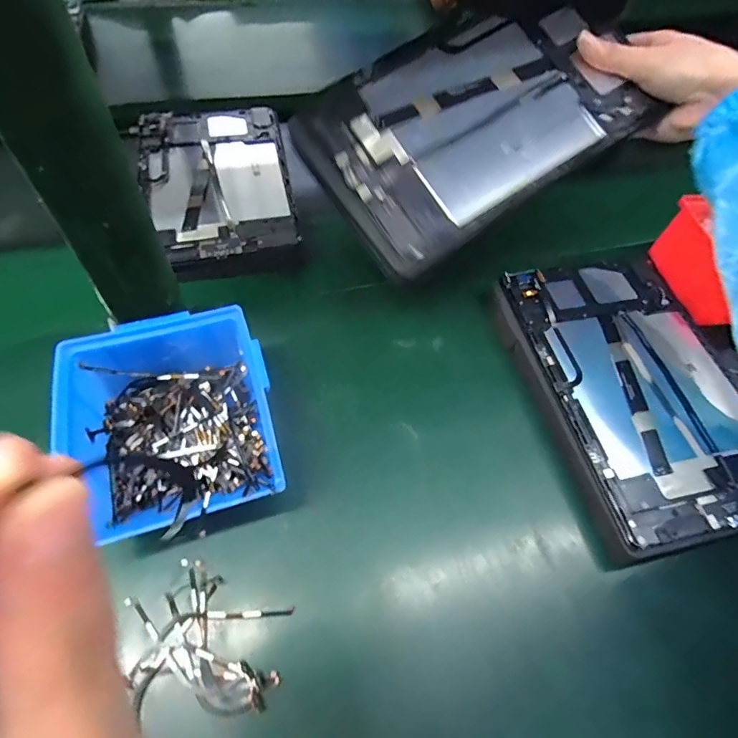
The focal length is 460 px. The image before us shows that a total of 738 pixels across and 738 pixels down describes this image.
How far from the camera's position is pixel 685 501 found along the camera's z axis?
1.013ft

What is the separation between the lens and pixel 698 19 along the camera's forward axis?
37.70 inches

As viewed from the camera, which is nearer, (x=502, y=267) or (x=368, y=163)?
(x=368, y=163)

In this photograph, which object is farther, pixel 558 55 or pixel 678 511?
pixel 558 55

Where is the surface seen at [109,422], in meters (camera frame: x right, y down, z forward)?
(-0.185, 0.038, 0.328)

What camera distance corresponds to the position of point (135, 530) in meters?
0.270

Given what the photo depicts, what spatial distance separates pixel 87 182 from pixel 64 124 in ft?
0.095

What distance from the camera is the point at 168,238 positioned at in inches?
16.56

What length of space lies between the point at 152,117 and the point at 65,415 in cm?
40.4

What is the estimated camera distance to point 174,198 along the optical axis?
17.90 inches

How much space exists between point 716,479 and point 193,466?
0.358 metres

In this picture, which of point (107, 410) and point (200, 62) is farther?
point (200, 62)

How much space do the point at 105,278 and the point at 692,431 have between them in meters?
0.429

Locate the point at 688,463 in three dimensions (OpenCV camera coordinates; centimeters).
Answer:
(22.6, 6.7, 32.5)

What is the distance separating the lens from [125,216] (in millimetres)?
283

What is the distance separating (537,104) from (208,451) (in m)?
0.346

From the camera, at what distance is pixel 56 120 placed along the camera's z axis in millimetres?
229

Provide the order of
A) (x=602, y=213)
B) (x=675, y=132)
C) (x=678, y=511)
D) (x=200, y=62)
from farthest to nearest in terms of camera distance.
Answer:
(x=200, y=62) → (x=602, y=213) → (x=675, y=132) → (x=678, y=511)

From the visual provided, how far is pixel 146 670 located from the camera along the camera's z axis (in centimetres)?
26.2

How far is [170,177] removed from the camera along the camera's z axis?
0.474 metres

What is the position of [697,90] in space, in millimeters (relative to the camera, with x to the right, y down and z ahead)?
(224, -190, 313)

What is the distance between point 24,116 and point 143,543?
246 millimetres

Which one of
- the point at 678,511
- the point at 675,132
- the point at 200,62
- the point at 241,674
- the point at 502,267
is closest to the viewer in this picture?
the point at 241,674
